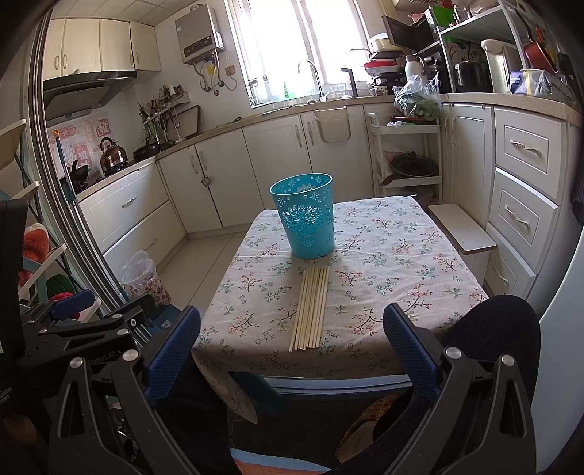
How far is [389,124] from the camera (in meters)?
0.878

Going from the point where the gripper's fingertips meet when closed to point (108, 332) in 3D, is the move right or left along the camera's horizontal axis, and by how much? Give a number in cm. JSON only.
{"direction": "left", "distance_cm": 10.8}

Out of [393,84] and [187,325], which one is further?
[393,84]

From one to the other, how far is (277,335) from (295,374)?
74 millimetres

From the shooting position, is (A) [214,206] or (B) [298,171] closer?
(B) [298,171]

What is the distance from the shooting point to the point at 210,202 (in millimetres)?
1559

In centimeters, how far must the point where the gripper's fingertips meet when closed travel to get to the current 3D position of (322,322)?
22.6

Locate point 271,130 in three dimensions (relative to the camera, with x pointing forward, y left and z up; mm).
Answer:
(1228, 128, 689)

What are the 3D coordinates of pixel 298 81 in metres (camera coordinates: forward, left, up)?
(1.497, -0.051, 1.346)

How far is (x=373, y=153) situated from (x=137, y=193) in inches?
61.10

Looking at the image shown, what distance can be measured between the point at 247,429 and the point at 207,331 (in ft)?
1.495

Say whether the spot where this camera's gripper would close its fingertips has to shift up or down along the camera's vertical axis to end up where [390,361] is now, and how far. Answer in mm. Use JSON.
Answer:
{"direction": "down", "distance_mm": 133}

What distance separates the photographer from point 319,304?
371mm

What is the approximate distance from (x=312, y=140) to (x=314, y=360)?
122.3 centimetres

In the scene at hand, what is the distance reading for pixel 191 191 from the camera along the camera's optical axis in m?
1.524

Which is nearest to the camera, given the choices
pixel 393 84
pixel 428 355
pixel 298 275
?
pixel 428 355

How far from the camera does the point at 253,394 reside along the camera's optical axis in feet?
1.464

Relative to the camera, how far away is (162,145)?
1649 mm

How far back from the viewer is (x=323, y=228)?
0.456 m

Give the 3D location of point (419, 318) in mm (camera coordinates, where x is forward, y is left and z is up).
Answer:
(284, -191, -110)

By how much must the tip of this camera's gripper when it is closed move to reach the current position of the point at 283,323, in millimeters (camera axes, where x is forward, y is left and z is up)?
(220, 15, -91)

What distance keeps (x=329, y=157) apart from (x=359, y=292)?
1091 mm

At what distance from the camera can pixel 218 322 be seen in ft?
1.223

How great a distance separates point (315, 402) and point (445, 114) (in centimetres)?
130.3

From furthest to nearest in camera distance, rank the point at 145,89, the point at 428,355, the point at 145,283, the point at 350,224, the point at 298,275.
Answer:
the point at 145,89
the point at 145,283
the point at 350,224
the point at 298,275
the point at 428,355

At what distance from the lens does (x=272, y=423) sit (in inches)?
20.70

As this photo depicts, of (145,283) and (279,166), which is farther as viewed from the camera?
(279,166)
